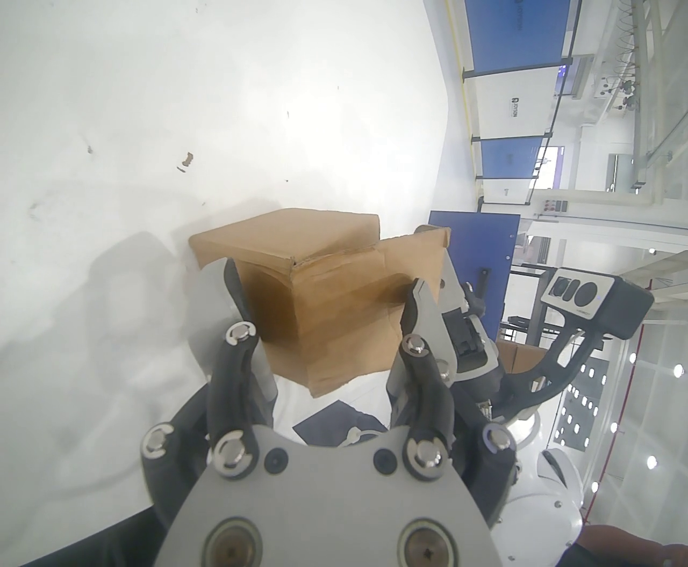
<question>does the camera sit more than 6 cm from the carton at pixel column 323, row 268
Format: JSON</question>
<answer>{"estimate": true}</answer>
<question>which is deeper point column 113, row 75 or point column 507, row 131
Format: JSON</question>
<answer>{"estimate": "point column 507, row 131"}</answer>
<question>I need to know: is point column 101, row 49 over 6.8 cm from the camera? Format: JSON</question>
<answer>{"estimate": true}</answer>
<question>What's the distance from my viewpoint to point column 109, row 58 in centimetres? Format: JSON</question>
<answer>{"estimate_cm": 10.1}</answer>
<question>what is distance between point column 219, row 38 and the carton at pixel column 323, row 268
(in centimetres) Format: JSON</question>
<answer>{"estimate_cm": 15.8}</answer>
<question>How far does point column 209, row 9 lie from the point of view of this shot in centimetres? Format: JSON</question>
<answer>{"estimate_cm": 13.3}</answer>
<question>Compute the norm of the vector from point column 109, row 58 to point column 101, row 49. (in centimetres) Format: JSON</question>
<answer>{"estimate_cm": 0.4}</answer>
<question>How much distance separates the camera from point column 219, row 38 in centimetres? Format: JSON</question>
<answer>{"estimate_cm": 14.1}</answer>
